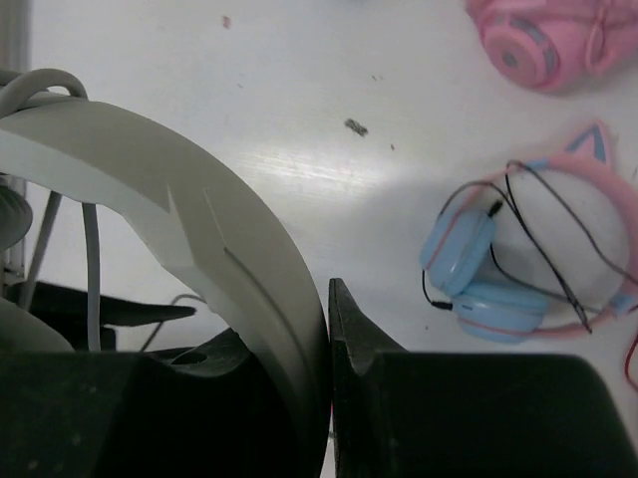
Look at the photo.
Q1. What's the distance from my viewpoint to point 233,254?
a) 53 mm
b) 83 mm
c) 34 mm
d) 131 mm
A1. b

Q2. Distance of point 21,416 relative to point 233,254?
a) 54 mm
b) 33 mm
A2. a

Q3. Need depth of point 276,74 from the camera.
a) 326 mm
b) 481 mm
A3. b

